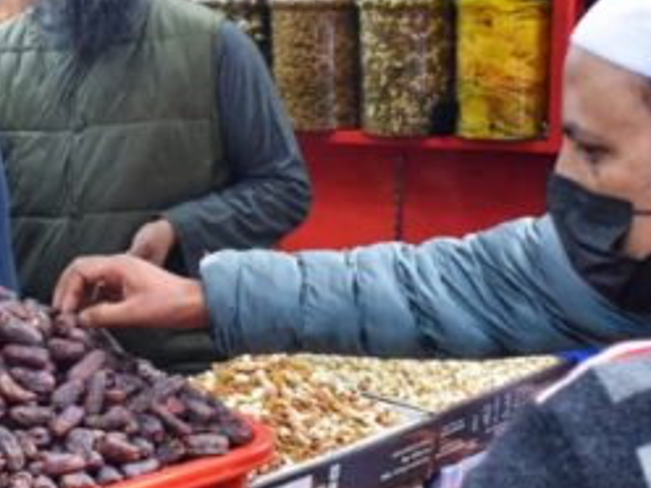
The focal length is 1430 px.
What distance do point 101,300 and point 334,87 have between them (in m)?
2.25

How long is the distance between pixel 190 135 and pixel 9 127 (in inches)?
16.5

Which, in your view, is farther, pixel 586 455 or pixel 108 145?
pixel 108 145

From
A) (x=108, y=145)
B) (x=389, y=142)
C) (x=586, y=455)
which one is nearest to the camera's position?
(x=586, y=455)

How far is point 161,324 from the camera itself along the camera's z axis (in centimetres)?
194

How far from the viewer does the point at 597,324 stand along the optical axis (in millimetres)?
2243

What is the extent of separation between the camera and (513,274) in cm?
223

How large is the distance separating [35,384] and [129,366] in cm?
16

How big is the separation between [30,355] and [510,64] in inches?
99.1

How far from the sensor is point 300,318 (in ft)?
6.95

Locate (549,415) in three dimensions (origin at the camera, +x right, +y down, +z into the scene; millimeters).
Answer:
(155, 121, 1051)

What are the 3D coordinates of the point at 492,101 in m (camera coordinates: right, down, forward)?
(0.44, -0.38, 3.94)

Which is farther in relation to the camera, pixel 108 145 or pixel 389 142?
pixel 389 142

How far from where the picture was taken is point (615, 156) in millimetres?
1252

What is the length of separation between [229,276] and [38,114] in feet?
4.07

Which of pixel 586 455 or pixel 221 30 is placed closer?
pixel 586 455

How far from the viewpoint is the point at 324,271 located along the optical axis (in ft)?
7.11

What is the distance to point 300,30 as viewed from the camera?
411cm

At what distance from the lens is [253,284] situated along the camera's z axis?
6.82ft

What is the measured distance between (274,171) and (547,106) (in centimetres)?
111

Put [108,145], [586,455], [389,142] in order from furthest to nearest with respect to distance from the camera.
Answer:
1. [389,142]
2. [108,145]
3. [586,455]

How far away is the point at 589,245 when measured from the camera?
1339 mm

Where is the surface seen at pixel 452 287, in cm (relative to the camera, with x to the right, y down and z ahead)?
(19, 6, 222)
